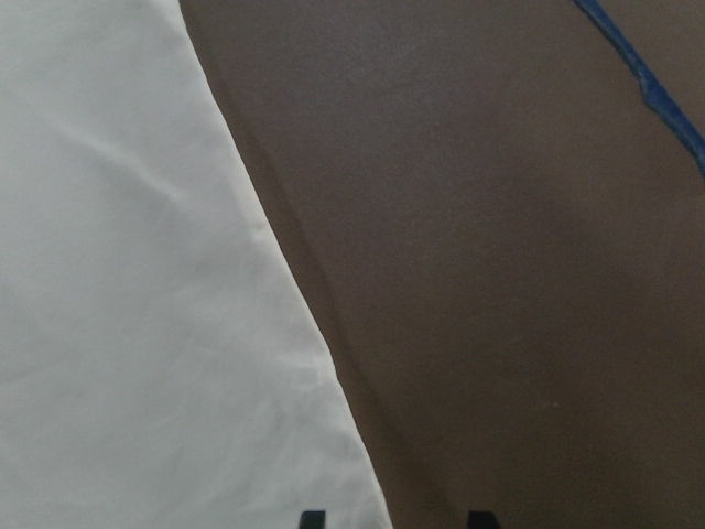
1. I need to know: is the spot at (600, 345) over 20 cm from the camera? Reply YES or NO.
NO
